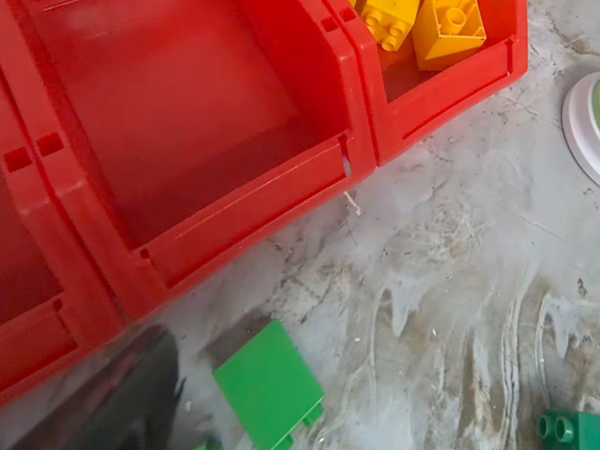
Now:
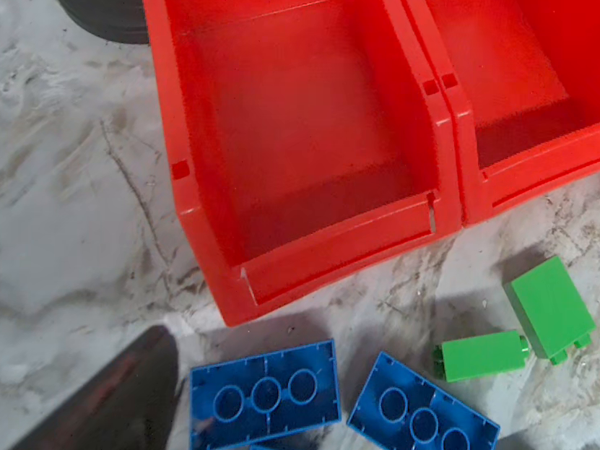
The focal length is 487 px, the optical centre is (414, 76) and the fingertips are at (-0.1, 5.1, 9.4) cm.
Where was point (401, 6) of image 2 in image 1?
out of view
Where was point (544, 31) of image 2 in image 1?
[263, 42]
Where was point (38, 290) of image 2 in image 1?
out of view
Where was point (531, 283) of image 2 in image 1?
[242, 364]
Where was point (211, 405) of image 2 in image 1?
out of view
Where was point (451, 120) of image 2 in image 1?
[52, 202]
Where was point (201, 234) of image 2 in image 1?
out of view
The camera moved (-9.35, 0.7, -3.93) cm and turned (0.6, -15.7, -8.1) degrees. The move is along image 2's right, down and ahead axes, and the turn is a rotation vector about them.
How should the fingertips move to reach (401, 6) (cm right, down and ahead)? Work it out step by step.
Match in image 1: out of view, so can't triangulate
Depth ≈ 24.8 cm
Right of the camera ≈ -0.7 cm
Down from the camera ≈ -3.3 cm
Offset = (right, down, depth) - fingertips = (-0.7, -3.3, 24.8) - (-0.1, 5.1, 9.4) = (-0.6, -8.4, 15.4) cm
Between the fingers? no
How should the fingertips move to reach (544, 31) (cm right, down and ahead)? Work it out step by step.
Match in image 1: (263, 42)
Lens distortion: small
Corrected for the turn = (263, 42) rotated by (-0.6, 15.7, 8.1) degrees = (406, 38)
Disparity in x = 406 - 544 = -138 px
Pixels from centre = 406 - 414 = -8 px
Depth = (focal length * move right - pixels from centre * move ahead) / disparity = (487 * (-9.35) - (-8) * (-3.93)) / (-138) = (-4553.45 - 31.44) / (-138) = -4584.89 / (-138) = 33.2 cm
Right of the camera ≈ 8.8 cm
Down from the camera ≈ -2.9 cm
Offset = (right, down, depth) - fingertips = (8.8, -2.9, 33.2) - (-0.1, 5.1, 9.4) = (8.9, -8.0, 23.8) cm
Between the fingers? no
